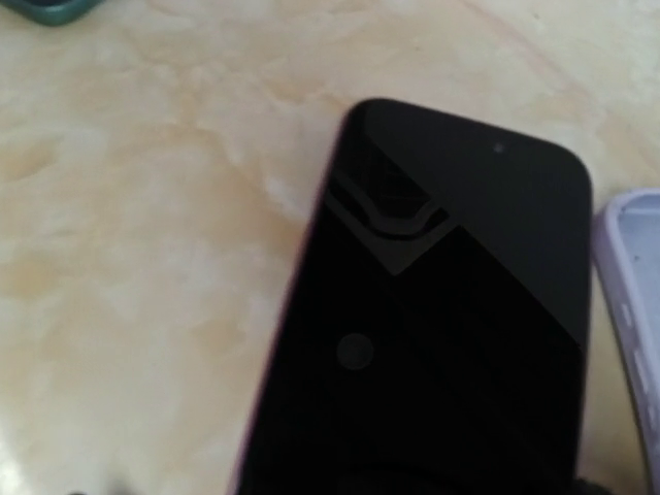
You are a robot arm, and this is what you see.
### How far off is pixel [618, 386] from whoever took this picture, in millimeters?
120

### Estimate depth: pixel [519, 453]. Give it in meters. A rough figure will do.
0.10

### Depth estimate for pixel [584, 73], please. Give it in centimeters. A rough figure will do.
17

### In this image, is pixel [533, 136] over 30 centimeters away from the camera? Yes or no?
No.

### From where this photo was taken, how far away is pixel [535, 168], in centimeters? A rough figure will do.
13

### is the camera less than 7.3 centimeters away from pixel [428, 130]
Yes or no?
No.

